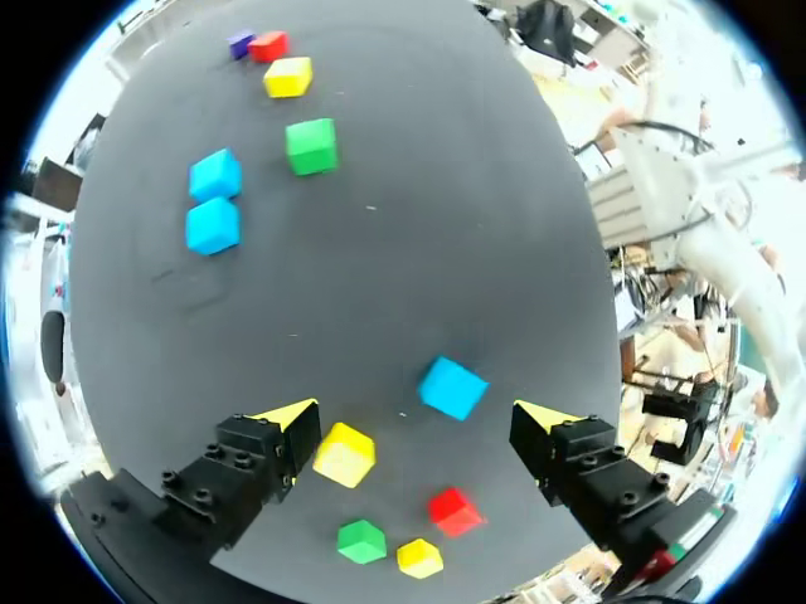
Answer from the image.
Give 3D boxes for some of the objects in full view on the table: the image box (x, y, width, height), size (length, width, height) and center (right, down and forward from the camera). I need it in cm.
green cube: [286, 118, 53, 58]; [3.5, 3.4, 3.1]; [-6.6, -11.3, 16.4] cm
blue cube: [418, 356, 71, 64]; [3.3, 3.1, 3.1]; [3.1, 5.7, 16.9] cm
red cube: [428, 487, 58, 50]; [3.6, 3.5, 3.0]; [4.0, 17.5, 16.7] cm

